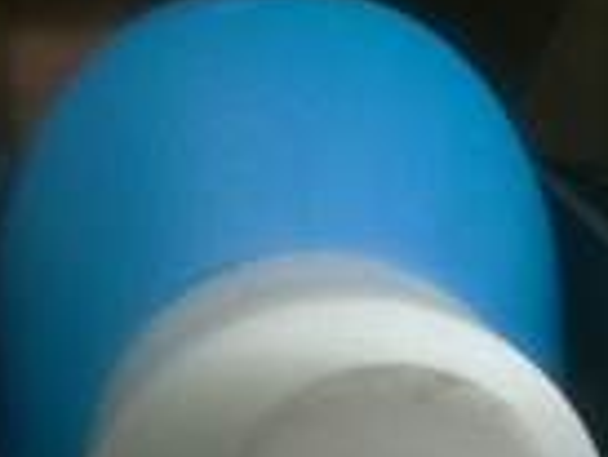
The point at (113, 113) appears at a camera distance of 8.6 centimetres.
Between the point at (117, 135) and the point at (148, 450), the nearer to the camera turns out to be the point at (148, 450).
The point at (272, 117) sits 8.2 centimetres from the camera.
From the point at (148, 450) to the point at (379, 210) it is 2.8 centimetres.
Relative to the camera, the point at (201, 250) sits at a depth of 7.6 centimetres.
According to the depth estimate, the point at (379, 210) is 8.0 centimetres from the camera.
